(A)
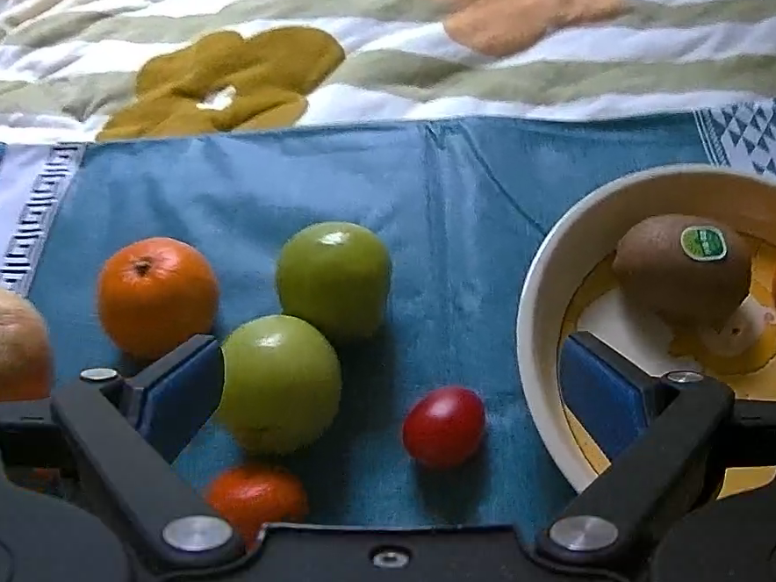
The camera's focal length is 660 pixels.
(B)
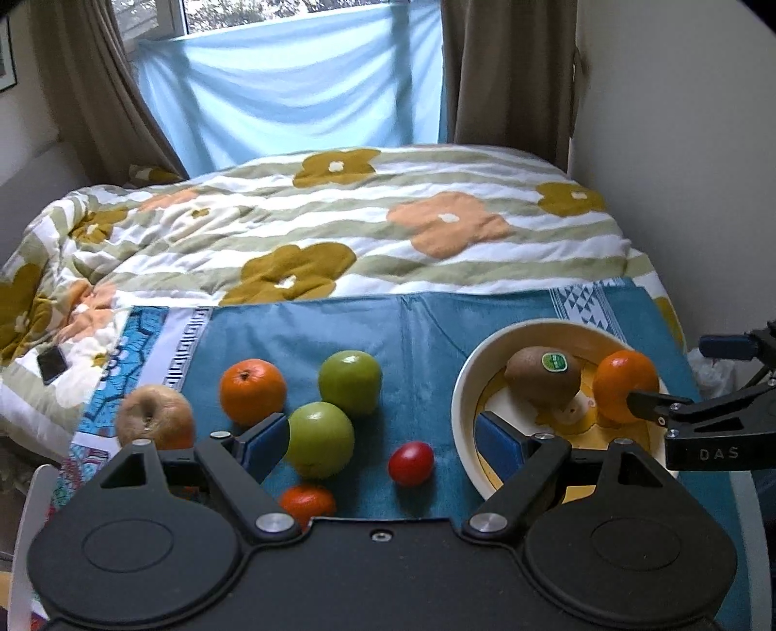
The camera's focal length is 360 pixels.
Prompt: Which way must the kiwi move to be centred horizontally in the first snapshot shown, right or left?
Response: Left.

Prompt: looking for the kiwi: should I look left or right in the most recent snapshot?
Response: Right.

